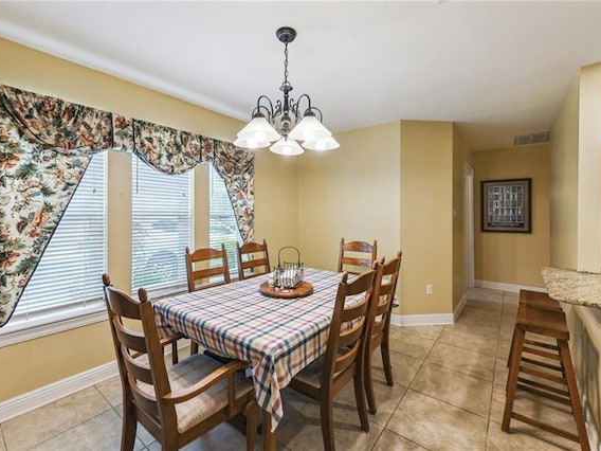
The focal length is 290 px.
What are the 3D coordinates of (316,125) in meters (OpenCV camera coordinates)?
(0.09, -0.59, 1.71)

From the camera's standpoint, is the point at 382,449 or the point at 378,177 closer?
the point at 382,449

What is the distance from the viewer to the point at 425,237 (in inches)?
138

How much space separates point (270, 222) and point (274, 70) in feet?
6.38

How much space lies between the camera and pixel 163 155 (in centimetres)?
254

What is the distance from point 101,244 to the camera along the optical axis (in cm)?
227

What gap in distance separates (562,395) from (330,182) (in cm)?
297

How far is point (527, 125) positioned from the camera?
3.63 metres

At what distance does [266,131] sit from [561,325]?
2.09 metres

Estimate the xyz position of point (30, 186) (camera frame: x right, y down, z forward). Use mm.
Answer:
(-1793, -256, 1835)

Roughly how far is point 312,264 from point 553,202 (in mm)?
3008

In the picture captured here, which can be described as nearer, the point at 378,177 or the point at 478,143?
the point at 378,177

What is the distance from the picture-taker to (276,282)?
6.77 ft

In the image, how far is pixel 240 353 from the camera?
4.28 feet

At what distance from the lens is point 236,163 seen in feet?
10.5

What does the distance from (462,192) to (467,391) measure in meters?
2.77

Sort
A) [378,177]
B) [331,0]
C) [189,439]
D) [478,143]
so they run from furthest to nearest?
[478,143]
[378,177]
[331,0]
[189,439]

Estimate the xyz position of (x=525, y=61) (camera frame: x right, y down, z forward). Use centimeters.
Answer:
(163, -119, 218)

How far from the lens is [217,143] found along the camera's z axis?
3.02m

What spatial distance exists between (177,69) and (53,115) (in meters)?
0.92

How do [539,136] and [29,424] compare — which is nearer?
[29,424]

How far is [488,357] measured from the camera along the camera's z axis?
2.72 metres

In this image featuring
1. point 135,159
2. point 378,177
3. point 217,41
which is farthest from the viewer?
point 378,177
